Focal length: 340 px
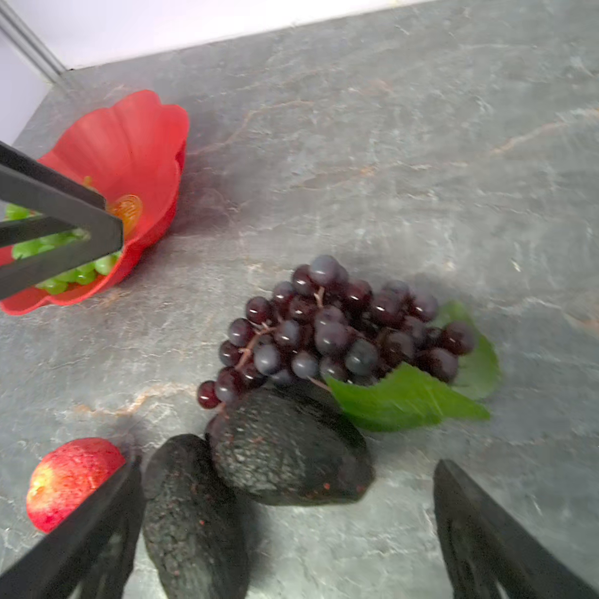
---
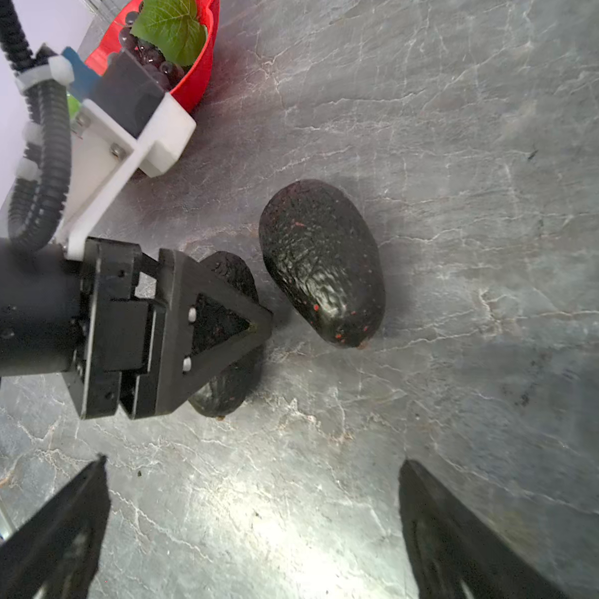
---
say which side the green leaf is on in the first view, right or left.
right
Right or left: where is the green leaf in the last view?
left
